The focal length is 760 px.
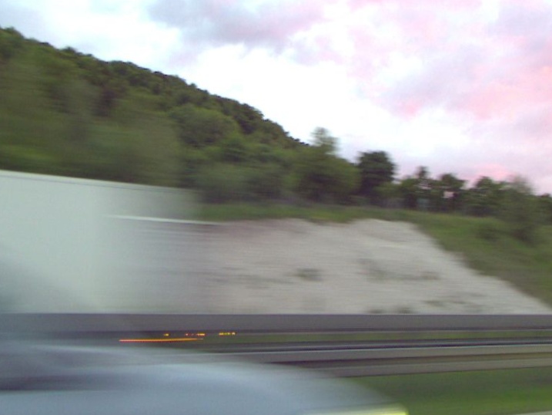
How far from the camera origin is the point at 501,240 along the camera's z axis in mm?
68986

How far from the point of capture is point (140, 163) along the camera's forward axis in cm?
4998

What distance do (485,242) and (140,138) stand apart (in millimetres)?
32356

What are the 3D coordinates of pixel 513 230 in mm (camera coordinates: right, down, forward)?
(21455, 2157, 71311)

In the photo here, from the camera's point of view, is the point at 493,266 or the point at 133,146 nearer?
the point at 133,146

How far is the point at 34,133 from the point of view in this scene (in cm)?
5312

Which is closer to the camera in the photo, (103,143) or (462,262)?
(103,143)

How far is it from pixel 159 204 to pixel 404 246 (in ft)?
151

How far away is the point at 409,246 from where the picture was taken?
61670 mm

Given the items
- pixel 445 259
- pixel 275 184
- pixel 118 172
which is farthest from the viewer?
pixel 275 184

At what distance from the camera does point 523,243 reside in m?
69.5

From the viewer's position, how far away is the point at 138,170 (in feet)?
155

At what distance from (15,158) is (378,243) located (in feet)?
97.7

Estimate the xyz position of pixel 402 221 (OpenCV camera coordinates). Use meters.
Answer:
(10.90, 1.30, 67.71)

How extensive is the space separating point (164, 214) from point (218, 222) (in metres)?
1.49

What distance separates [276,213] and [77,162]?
1980 cm

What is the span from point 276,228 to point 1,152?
22.2 m

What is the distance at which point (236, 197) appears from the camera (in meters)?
67.0

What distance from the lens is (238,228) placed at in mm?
23694

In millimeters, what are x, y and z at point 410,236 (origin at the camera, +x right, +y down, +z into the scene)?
(10984, 2414, 63938)

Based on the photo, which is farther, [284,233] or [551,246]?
[551,246]

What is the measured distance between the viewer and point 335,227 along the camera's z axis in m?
61.0

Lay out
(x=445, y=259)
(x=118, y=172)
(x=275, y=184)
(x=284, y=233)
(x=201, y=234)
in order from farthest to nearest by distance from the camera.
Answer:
(x=275, y=184), (x=445, y=259), (x=284, y=233), (x=118, y=172), (x=201, y=234)
